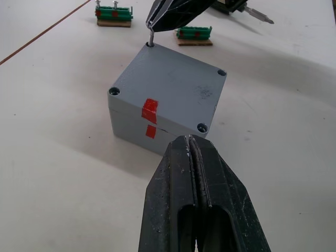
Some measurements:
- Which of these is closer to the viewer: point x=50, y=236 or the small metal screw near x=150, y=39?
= point x=50, y=236
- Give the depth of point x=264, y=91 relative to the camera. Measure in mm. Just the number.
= 259
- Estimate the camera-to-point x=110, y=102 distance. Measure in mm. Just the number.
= 150
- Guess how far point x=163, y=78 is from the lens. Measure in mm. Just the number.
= 162
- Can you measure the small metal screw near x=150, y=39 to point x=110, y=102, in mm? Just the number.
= 74
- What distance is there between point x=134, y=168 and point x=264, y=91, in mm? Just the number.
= 189
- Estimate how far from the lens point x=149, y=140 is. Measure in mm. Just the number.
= 172
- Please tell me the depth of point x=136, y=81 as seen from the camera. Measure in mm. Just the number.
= 155
